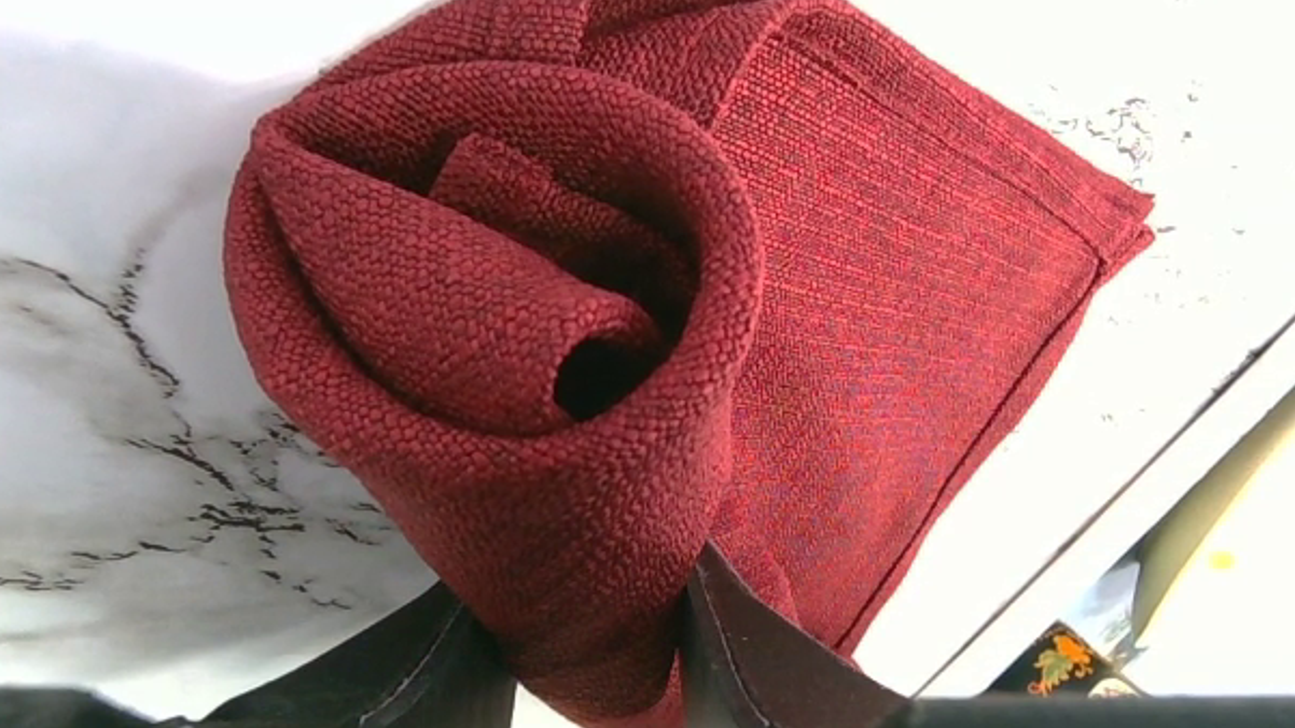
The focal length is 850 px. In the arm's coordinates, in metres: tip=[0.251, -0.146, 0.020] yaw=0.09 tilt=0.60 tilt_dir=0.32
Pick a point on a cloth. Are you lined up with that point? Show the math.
Cloth: at (638, 259)
Spot straight below the gripper: (568, 514)
Error right in the picture: about 0.001 m
Error up in the picture: about 0.063 m
Picture right, in the arm's axes = (cos(yaw), sin(yaw)) = (cos(0.09), sin(0.09)) = (0.996, 0.090)
Picture up, in the arm's axes = (-sin(yaw), cos(yaw)) = (-0.090, 0.996)
Move = error right * picture right + error up * picture up = 0.001 * (0.996, 0.090) + 0.063 * (-0.090, 0.996) = (-0.005, 0.063) m
Goal = tip + move = (0.251, -0.146) + (-0.005, 0.063) = (0.246, -0.083) m
Distance to move = sqrt((-0.005)^2 + 0.063^2) = 0.063 m
Lined up (within 0.02 m)? 0.063 >= 0.02, so no
